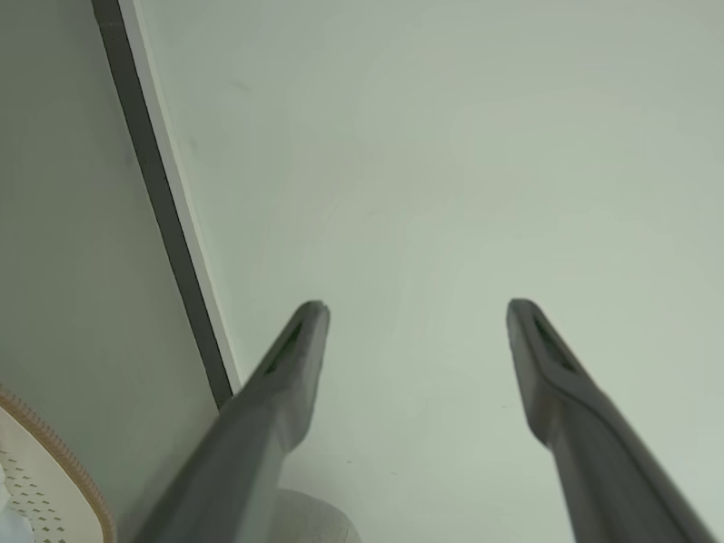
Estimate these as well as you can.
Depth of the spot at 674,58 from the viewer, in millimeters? 562
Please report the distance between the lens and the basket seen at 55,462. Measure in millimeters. 426
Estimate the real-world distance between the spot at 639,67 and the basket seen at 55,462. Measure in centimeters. 82.7
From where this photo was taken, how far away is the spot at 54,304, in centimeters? 59.4
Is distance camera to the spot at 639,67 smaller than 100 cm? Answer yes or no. yes
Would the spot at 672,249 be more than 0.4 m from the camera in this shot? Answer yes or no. yes
